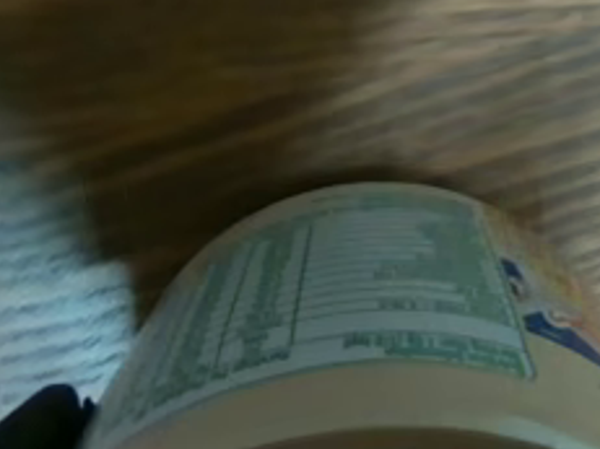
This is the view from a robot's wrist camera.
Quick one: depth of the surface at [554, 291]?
Close to 0.093 m.
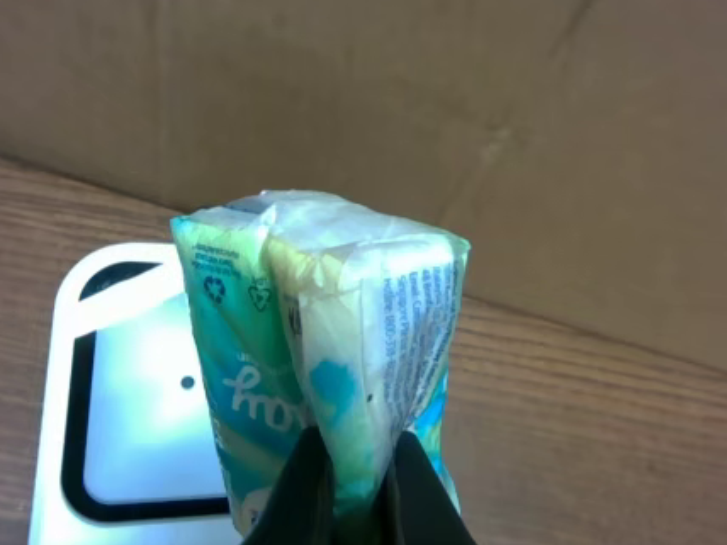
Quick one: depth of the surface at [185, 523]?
Close to 0.184 m.
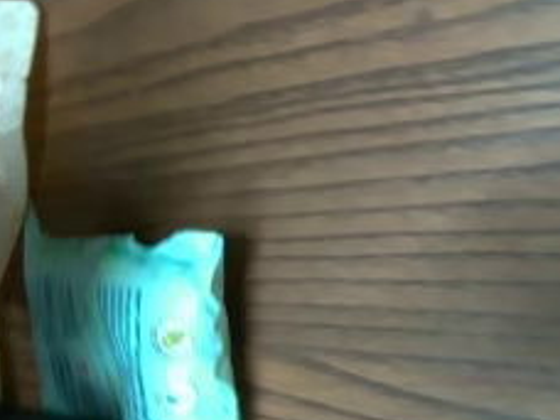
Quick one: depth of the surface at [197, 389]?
Close to 0.254 m.
